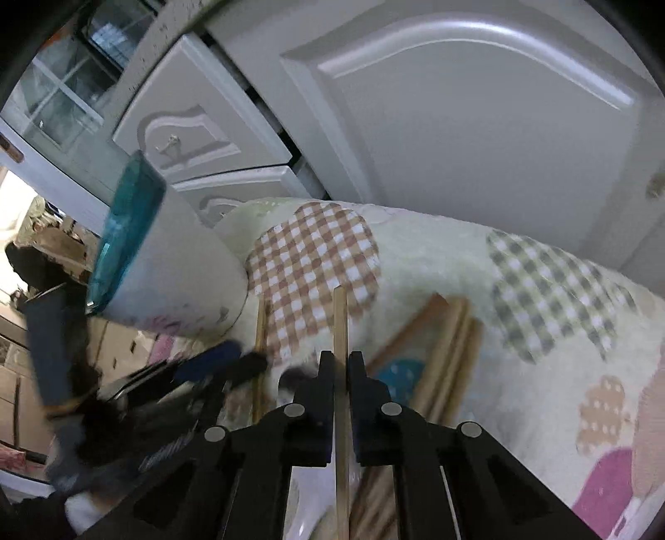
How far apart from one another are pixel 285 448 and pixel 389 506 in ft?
0.338

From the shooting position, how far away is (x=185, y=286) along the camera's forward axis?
156 mm

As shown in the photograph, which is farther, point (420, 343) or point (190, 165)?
point (190, 165)

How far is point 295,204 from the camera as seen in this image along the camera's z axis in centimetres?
23.5

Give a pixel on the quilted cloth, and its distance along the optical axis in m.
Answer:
(415,266), 0.164 m

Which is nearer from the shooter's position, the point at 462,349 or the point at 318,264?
the point at 462,349

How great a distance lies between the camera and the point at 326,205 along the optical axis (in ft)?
0.717

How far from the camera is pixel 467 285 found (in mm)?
145

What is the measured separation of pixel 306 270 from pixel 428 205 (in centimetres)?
18.7

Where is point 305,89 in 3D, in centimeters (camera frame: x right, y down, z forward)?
(-3.0, -20.2, 18.9)

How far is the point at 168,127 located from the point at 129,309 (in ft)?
1.079

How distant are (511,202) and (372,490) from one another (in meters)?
0.282

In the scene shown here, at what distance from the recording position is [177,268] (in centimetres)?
14.6

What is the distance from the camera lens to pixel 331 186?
341 millimetres

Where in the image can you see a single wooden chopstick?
(340, 315)

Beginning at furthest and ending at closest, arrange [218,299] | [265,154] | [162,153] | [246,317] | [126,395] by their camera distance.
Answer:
1. [162,153]
2. [265,154]
3. [246,317]
4. [218,299]
5. [126,395]

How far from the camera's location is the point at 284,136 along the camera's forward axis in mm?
277

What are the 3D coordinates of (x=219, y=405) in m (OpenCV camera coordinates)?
(-0.065, 0.062, 0.124)

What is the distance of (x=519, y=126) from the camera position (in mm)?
129
